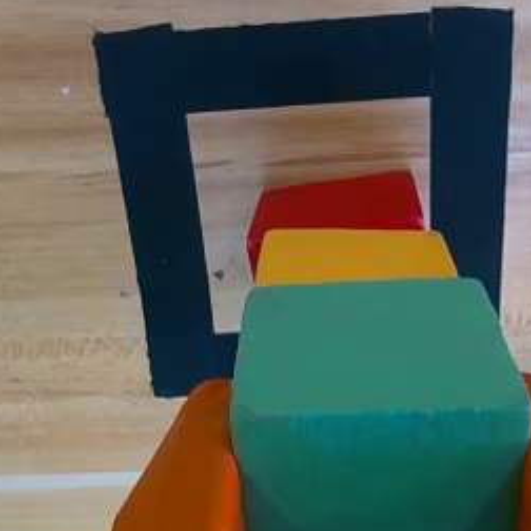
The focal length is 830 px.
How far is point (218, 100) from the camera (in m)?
0.210
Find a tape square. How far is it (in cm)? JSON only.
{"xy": [470, 121], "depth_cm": 21.1}
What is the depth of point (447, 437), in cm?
11.0
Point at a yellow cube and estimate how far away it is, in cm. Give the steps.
Position in the image: (357, 256)
Endpoints: (258, 257), (451, 257)
Size in the image = 451 - 258 = 193 px
True size: about 3.9 cm
Distance = focal length * true size / size in the image = 830 * 3.9 / 193 = 16.8 cm
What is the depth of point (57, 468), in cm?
26.4
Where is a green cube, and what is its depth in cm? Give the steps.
Position in the image: (380, 403)
Endpoints: (240, 457), (528, 441)
Size in the image = sqrt((528 - 240)^2 + (457 - 441)^2) = 288 px
True size: about 3.9 cm
Distance = focal length * true size / size in the image = 830 * 3.9 / 288 = 11.2 cm
